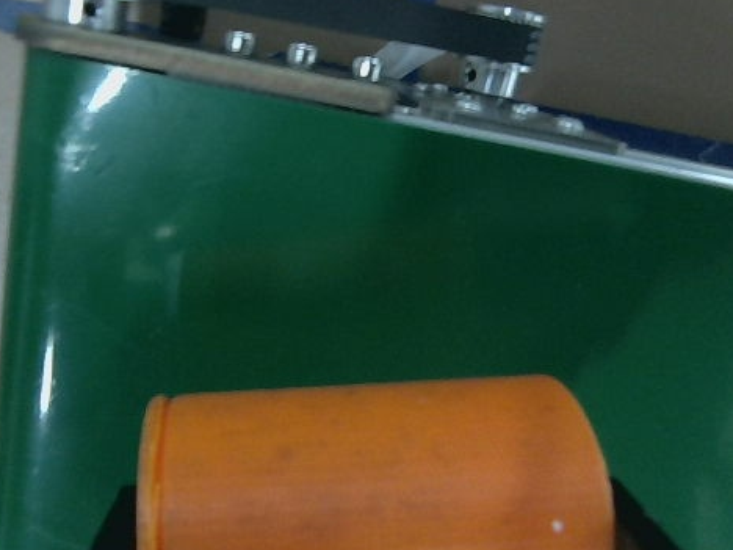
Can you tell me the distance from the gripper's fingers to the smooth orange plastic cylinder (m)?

Approximately 0.040 m.

